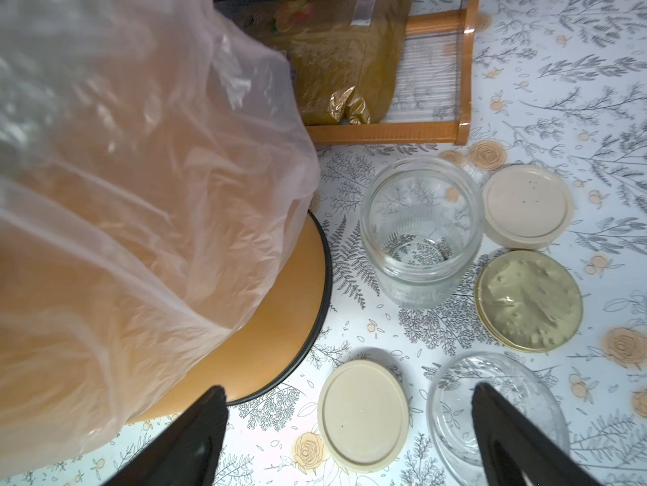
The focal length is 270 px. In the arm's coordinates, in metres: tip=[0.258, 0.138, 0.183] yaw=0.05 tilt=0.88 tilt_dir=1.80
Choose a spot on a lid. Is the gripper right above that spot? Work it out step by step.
Lid: pixel (362, 402)
Going straight down, the gripper lands at: (386, 380)
Error right in the image ≈ -0.022 m
Error up in the image ≈ -0.016 m
Image right, in the arm's axes = (cos(yaw), sin(yaw)) = (cos(0.05), sin(0.05)) = (0.999, 0.050)
Image up, in the arm's axes = (-sin(yaw), cos(yaw)) = (-0.050, 0.999)
Move = error right × image right + error up × image up = -0.022 × (0.999, 0.050) + (-0.016) × (-0.050, 0.999) = (-0.021, -0.017) m
Target = tip + move = (0.258, 0.138) + (-0.021, -0.017) = (0.237, 0.121) m
Distance to move = √((-0.021)² + (-0.017)²) = 0.027 m
Lined up (within 0.02 m)? 0.027 ≥ 0.02, so no
